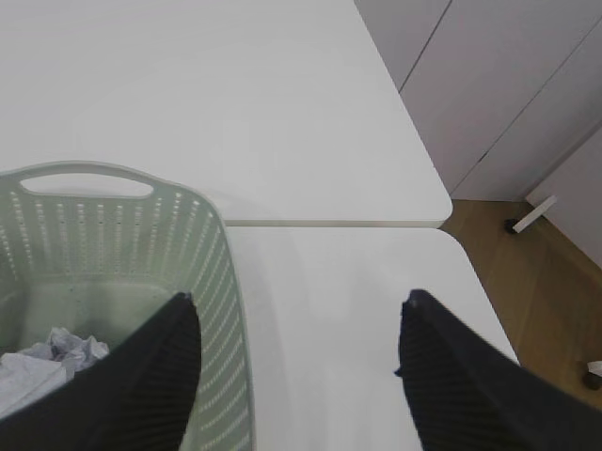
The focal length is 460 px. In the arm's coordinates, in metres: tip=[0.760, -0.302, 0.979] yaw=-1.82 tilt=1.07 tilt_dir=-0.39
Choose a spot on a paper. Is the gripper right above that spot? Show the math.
Paper: pixel (47, 361)
Spot straight below the gripper: (222, 423)
Offset right in the picture ~ -0.086 m
Offset up in the picture ~ 0.023 m
Picture right, in the arm's axes = (cos(yaw), sin(yaw)) = (cos(-1.82), sin(-1.82)) = (-0.247, -0.969)
Picture up, in the arm's axes = (-sin(yaw), cos(yaw)) = (0.969, -0.247)
Move = offset right * picture right + offset up * picture up = -0.086 * (-0.247, -0.969) + 0.023 * (0.969, -0.247) = (0.044, 0.078) m
New position = tip + move = (0.760, -0.302) + (0.044, 0.078) = (0.804, -0.224) m
Length of the move = sqrt(0.044**2 + 0.078**2) = 0.090 m
Lined up (within 0.02 m)? 0.090 >= 0.02, so no
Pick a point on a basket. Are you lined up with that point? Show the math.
Basket: pixel (212, 283)
Spot straight below the gripper: (222, 423)
Offset right in the picture ~ -0.012 m
Offset up in the picture ~ 0.080 m
Picture right, in the arm's axes = (cos(yaw), sin(yaw)) = (cos(-1.82), sin(-1.82)) = (-0.247, -0.969)
Picture up, in the arm's axes = (-sin(yaw), cos(yaw)) = (0.969, -0.247)
Move = offset right * picture right + offset up * picture up = -0.012 * (-0.247, -0.969) + 0.080 * (0.969, -0.247) = (0.080, -0.008) m
New position = tip + move = (0.760, -0.302) + (0.080, -0.008) = (0.840, -0.310) m
Length of the move = sqrt(0.080**2 + (-0.008)**2) = 0.080 m
Lined up (within 0.02 m)? 0.080 >= 0.02, so no
